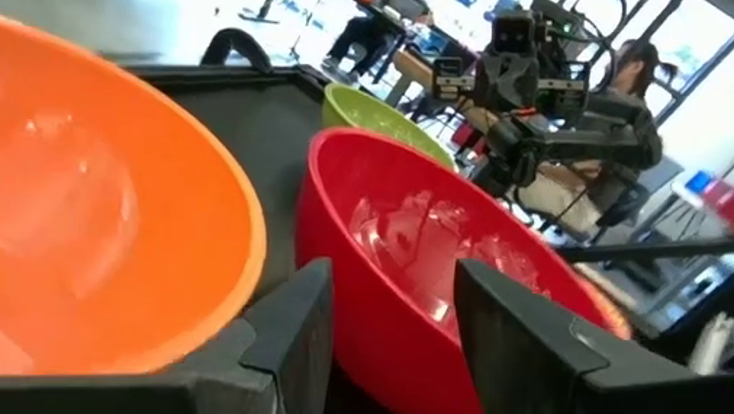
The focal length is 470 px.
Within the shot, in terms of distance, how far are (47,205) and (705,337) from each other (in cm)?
83.7

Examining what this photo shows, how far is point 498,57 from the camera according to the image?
58.9 cm

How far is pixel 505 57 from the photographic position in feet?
1.92

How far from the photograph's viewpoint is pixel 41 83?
26.1 centimetres

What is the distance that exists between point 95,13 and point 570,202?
3413 mm

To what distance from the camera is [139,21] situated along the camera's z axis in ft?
11.24

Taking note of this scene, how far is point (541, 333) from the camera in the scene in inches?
2.77

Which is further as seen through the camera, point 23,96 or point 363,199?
point 363,199

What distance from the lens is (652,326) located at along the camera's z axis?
0.79 metres

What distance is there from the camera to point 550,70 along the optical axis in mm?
613

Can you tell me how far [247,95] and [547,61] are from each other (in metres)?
0.41

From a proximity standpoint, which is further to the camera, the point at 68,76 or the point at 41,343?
the point at 68,76

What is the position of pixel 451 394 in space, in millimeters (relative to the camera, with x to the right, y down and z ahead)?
(43, 96, 244)

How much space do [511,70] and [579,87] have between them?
8.1cm

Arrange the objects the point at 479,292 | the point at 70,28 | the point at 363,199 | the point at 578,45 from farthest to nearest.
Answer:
the point at 70,28, the point at 578,45, the point at 363,199, the point at 479,292

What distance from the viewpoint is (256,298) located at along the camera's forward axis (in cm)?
33.3

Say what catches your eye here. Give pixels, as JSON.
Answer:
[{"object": "red bowl", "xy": [447, 268]}]

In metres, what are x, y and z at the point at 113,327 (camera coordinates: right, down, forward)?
(-0.128, 0.061, 0.233)
